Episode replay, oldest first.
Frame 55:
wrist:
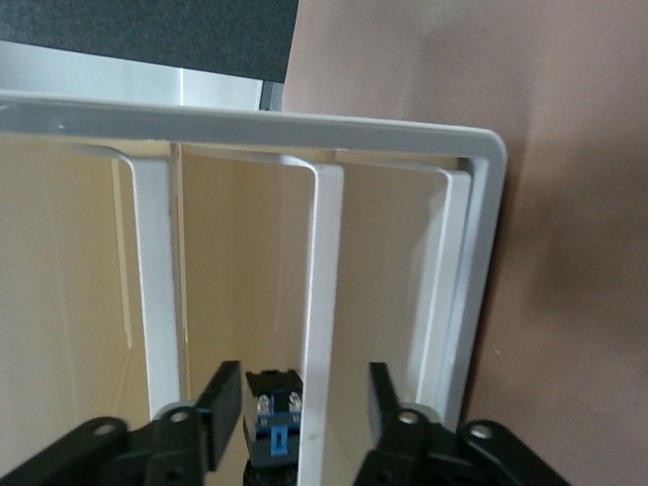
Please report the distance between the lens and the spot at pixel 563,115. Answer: Depth: 6.5 inches.
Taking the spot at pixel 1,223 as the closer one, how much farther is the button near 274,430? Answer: About 1.2 inches further away.
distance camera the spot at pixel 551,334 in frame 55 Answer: Its depth is about 6.7 inches.
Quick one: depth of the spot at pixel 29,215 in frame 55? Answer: I'd estimate 7.6 inches.
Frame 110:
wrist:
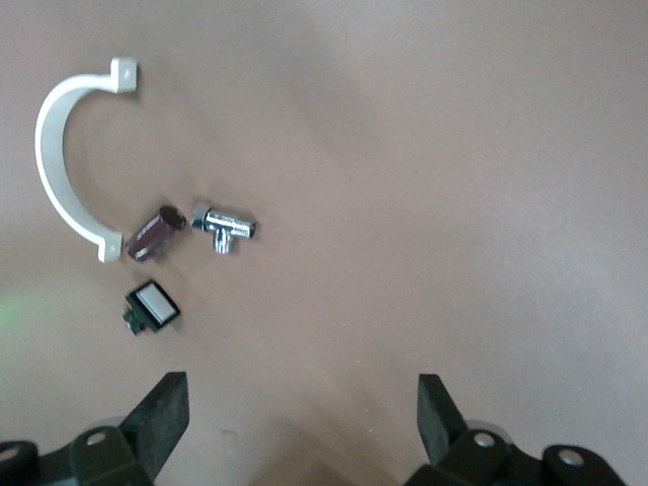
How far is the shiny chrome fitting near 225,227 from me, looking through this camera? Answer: That's 14.2 inches.
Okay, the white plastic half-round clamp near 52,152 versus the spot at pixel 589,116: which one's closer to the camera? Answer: Closer: the spot at pixel 589,116
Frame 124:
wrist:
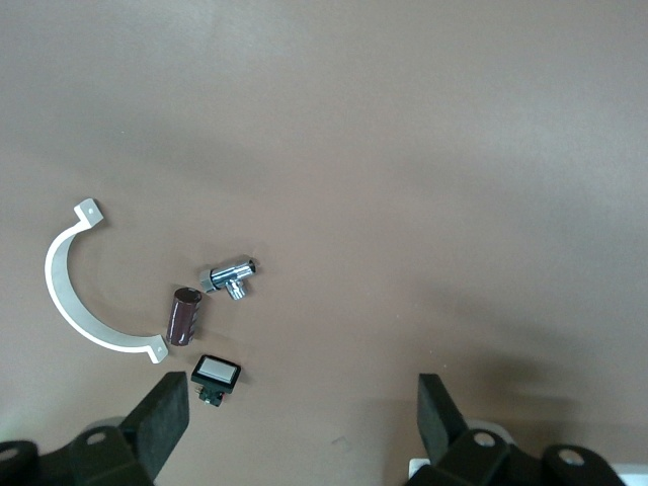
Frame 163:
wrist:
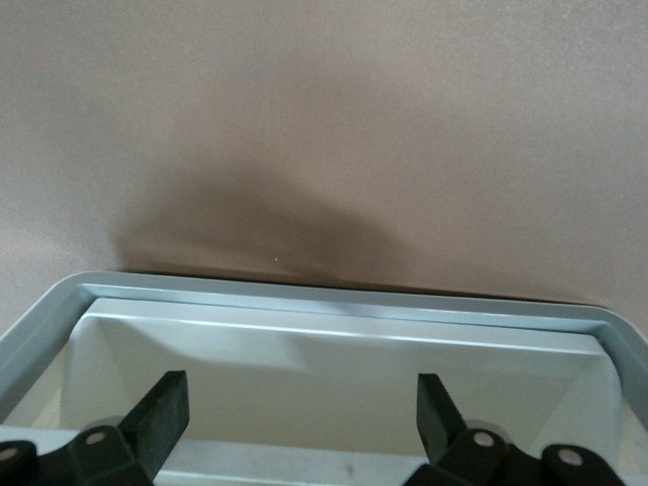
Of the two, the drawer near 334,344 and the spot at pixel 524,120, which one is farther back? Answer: Probably the drawer near 334,344.
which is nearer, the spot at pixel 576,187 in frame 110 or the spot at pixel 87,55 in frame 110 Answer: The nearer one is the spot at pixel 576,187 in frame 110.
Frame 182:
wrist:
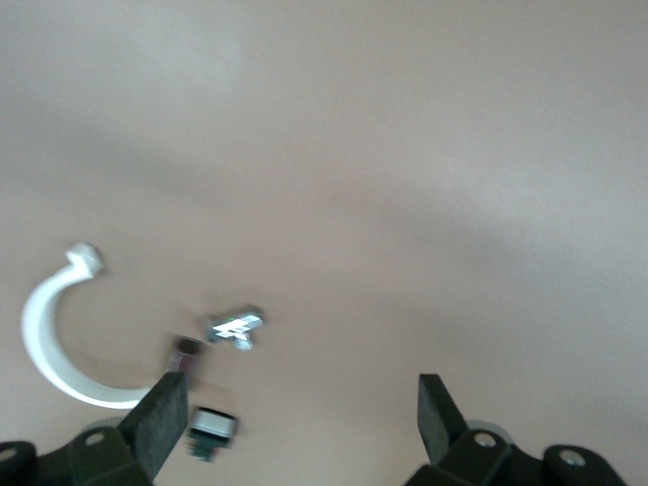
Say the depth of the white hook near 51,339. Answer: 16.5 inches.
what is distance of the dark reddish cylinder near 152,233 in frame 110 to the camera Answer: It's about 14.8 inches away.
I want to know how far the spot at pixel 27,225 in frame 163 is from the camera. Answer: Depth: 7.9 inches.
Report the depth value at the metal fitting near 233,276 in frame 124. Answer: I'd estimate 16.2 inches.
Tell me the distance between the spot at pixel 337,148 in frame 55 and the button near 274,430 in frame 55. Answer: Around 5.8 inches, point to point.
